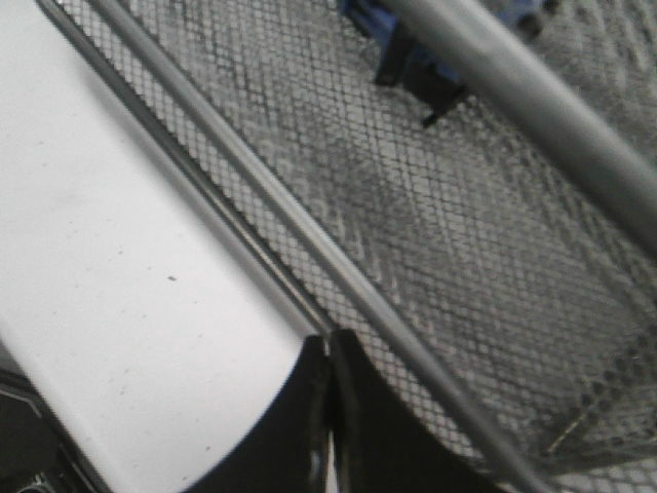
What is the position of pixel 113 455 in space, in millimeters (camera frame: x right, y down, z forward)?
(-76, 79, 182)

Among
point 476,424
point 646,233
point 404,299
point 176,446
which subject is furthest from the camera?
point 404,299

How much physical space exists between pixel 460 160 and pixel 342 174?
0.179 feet

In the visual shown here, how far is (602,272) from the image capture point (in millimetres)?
222

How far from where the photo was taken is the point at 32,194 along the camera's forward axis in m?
0.206

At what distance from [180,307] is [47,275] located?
0.170 ft

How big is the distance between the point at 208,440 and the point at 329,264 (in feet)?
0.276

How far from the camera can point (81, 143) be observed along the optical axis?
21.5 cm

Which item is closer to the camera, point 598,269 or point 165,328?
point 165,328

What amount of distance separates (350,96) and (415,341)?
0.128m

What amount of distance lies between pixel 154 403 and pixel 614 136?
18.1 cm

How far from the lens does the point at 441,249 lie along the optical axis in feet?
0.708

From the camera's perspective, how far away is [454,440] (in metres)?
0.159

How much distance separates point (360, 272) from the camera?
0.512 ft

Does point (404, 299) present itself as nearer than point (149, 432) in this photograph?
No

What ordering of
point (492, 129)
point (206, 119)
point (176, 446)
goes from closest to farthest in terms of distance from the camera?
point (206, 119)
point (176, 446)
point (492, 129)

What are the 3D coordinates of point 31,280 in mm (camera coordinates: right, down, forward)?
(-113, 18, 196)

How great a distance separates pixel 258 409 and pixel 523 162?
0.513ft

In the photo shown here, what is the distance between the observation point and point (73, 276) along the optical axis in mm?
198

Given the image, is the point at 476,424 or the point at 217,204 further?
the point at 217,204

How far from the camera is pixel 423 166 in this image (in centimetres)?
22.5

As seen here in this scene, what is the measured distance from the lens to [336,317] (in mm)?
169

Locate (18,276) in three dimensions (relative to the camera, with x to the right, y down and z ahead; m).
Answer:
(-0.118, 0.016, 0.196)
